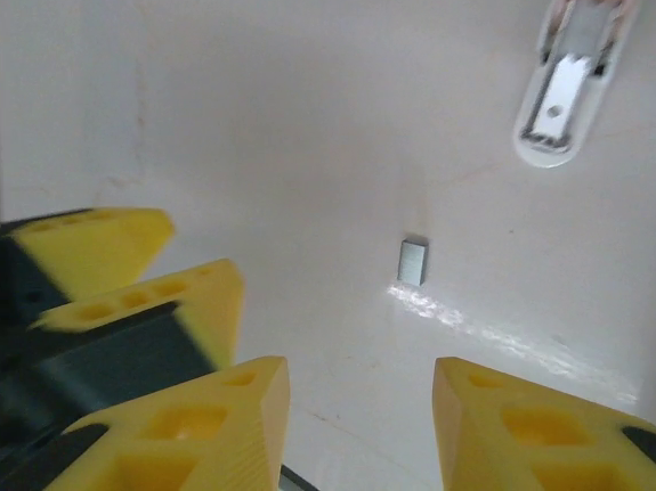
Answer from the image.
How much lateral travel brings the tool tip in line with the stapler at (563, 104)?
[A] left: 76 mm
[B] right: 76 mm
B
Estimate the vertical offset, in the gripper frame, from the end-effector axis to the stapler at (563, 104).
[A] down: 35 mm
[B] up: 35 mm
B
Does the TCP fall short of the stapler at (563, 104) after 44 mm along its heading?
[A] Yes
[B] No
A
